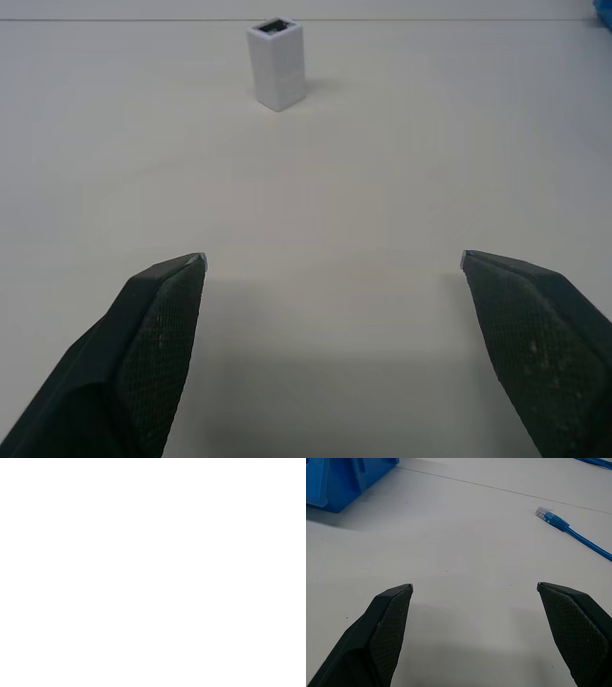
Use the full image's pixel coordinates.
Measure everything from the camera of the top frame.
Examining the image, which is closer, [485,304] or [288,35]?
[485,304]

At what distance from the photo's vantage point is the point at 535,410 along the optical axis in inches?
2.72

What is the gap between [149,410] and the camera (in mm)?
65

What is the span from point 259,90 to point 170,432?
145 mm

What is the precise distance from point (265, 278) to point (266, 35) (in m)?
0.10

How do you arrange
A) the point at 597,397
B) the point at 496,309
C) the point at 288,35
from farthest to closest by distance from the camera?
the point at 288,35 → the point at 496,309 → the point at 597,397

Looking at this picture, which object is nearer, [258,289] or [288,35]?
[258,289]

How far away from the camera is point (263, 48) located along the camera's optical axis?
0.508ft

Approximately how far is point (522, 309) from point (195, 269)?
72 mm

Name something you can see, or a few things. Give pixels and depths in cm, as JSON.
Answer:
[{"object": "white coupler", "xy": [279, 66], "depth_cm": 15.8}]

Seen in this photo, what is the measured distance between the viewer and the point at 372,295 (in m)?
0.10

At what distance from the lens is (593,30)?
214mm

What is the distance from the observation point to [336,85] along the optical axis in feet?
0.60

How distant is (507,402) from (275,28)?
15.9cm

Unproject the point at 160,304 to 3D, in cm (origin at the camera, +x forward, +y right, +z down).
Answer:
(7.0, -2.7, 1.4)

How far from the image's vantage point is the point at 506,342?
7.9cm

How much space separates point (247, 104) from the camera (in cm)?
17.7

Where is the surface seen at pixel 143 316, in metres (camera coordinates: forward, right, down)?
(0.065, -0.028, 0.015)
